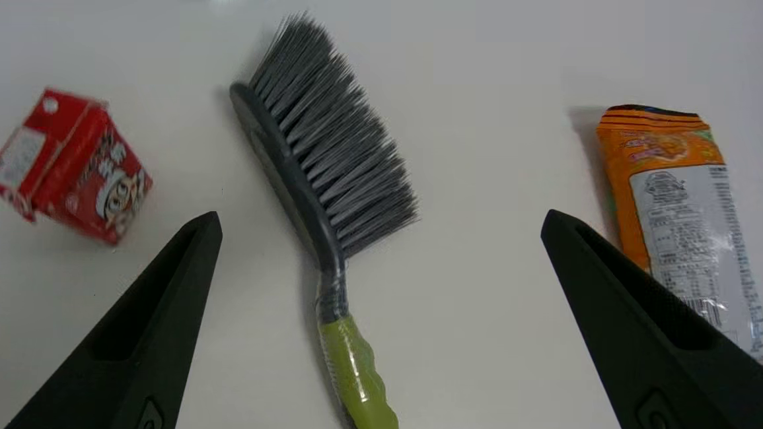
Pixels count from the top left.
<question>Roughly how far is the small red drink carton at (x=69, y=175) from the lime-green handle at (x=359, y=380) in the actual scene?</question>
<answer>18.0 cm</answer>
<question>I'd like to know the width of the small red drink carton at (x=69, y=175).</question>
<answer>5.2 cm</answer>
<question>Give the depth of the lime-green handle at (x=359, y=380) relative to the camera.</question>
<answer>24.8 cm</answer>
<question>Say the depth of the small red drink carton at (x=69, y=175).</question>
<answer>18.3 cm</answer>
